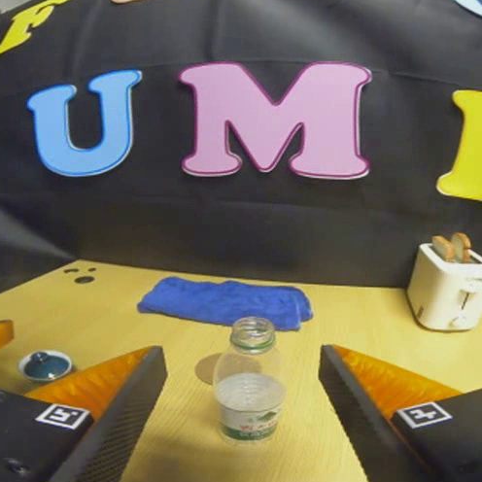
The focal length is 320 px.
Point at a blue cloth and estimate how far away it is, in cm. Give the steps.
Position in the image: (217, 303)
Opposite edges: (146, 295), (310, 310)
Apparent span = sqrt((310 - 146)**2 + (310 - 295)**2) = 165 px
Physical span ~ 35.6 cm
Depth = focal length * physical span / apparent span = 320 * 35.6 / 165 = 69.0 cm
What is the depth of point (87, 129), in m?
0.653
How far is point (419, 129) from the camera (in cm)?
52.2
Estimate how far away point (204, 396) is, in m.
0.405
